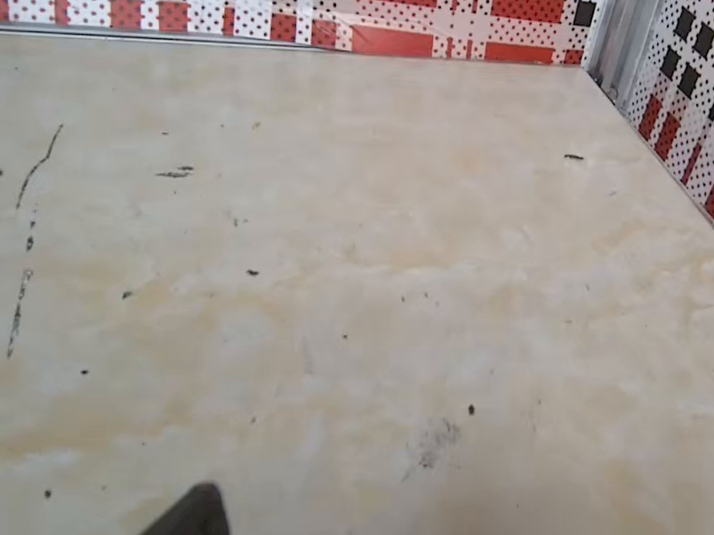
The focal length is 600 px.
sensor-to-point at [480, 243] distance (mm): 308
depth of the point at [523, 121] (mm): 397
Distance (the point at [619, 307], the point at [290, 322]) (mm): 154
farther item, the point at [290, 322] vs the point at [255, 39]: point at [255, 39]
